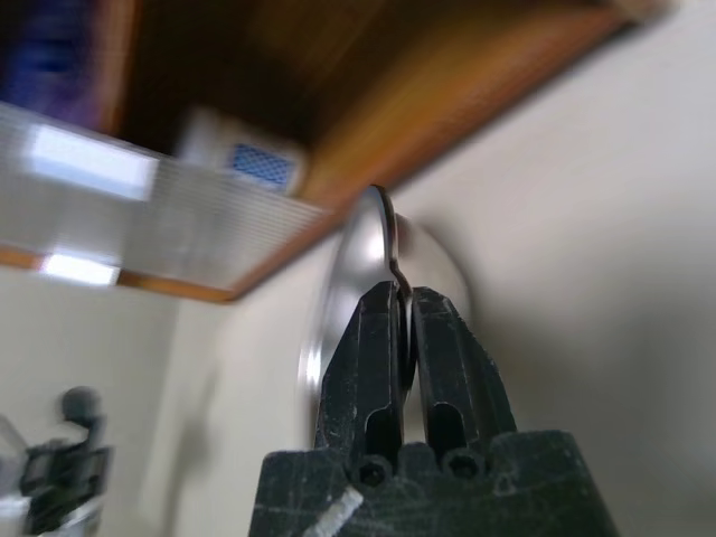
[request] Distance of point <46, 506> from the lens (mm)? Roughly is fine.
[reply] around 385 millimeters
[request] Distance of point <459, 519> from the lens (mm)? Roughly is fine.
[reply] around 57 millimeters
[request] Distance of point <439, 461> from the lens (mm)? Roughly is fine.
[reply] around 72 millimeters
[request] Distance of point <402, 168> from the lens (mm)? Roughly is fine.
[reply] around 257 millimeters
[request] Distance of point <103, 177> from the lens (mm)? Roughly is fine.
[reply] around 270 millimeters
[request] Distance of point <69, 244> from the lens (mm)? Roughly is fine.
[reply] around 367 millimeters
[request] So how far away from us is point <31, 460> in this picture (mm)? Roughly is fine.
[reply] around 399 millimeters
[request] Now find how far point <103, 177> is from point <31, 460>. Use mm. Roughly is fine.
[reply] around 301 millimeters
